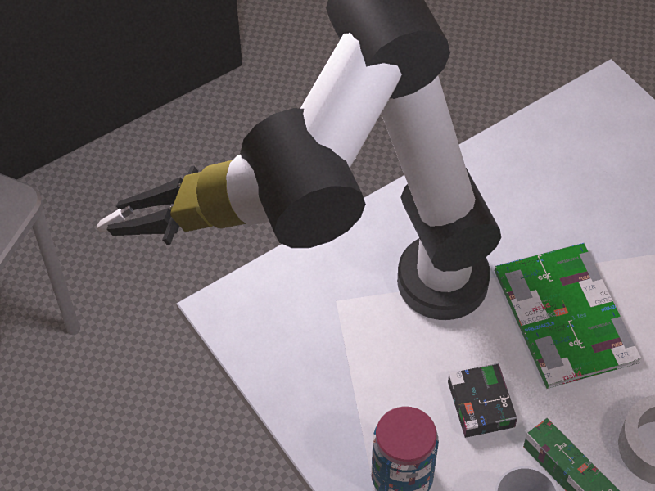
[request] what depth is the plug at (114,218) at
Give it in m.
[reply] 1.52
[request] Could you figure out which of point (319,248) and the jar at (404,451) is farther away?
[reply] point (319,248)
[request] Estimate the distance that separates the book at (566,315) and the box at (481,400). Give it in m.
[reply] 0.19
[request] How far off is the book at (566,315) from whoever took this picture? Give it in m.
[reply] 1.88
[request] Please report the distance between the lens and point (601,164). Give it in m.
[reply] 2.05
